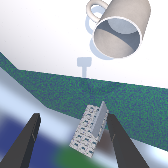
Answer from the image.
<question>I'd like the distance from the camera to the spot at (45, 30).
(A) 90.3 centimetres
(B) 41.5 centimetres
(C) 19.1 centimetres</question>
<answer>(B) 41.5 centimetres</answer>
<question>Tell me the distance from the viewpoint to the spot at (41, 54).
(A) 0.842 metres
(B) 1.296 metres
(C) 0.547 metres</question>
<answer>(C) 0.547 metres</answer>
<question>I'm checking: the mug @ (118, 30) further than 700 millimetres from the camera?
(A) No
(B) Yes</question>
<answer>(A) No</answer>
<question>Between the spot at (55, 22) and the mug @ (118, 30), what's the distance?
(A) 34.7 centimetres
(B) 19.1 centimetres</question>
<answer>(B) 19.1 centimetres</answer>
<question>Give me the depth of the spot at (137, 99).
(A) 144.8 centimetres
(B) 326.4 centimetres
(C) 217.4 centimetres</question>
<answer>(C) 217.4 centimetres</answer>
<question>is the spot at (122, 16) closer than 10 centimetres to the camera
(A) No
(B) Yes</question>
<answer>(A) No</answer>
